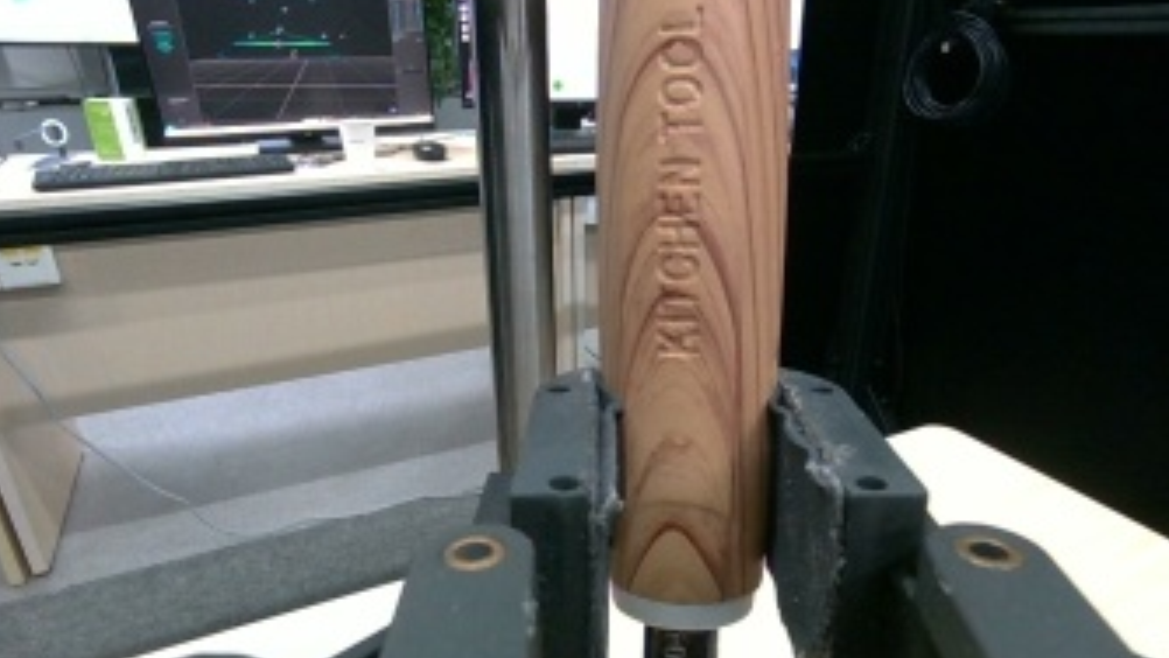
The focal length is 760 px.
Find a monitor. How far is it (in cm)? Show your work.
Pixel: (278, 43)
Edges: (148, 50), (425, 50)
Size in pixels = 425 - 148 = 277 px
True size ≈ 59.8 cm
Distance from the camera = focal length · true size / size in pixels = 760 · 59.8 / 277 = 164.1 cm
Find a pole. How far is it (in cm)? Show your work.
Pixel: (516, 204)
Edges: (485, 215), (551, 213)
Size in pixels = √((551 - 485)² + (215 - 213)²) = 66 px
True size ≈ 1.7 cm
Distance from the camera = focal length · true size / size in pixels = 760 · 1.7 / 66 = 19.6 cm
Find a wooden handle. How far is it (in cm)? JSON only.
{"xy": [694, 292], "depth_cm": 9.8}
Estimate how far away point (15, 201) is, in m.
1.078
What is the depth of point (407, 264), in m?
1.652
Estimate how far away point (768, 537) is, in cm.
11.2
